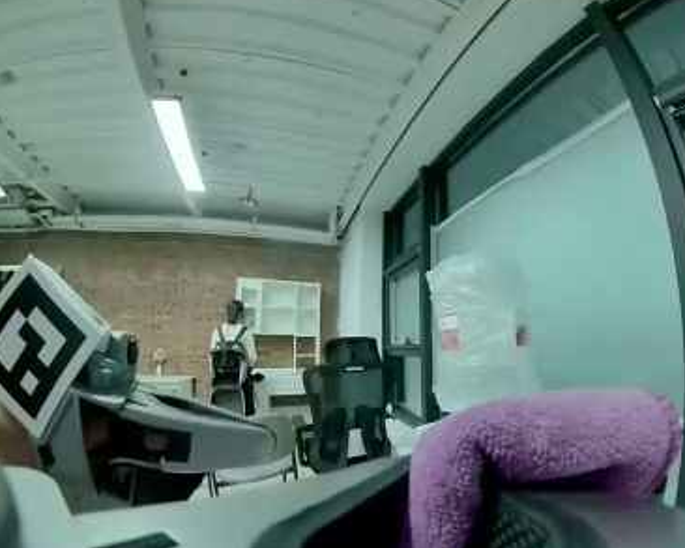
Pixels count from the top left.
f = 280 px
1. Depth-wise, which is further back, the spot at pixel [334, 260] or the spot at pixel [378, 290]? Reply in plain English.
The spot at pixel [334, 260], it's more distant.
2. Estimate the true distance between the spot at pixel [476, 440] and the spot at pixel [416, 92]. Give it in meters. Reply in plain English.
About 2.16 m, straight-line.
3. What is the distance between the camera and the spot at pixel [524, 333], in meters? Reply in plain English.
It's about 0.60 m away.
4. Work out whether the spot at pixel [476, 440] or the spot at pixel [429, 260] is the more distant one. Reply in plain English.
That would be the spot at pixel [429, 260].
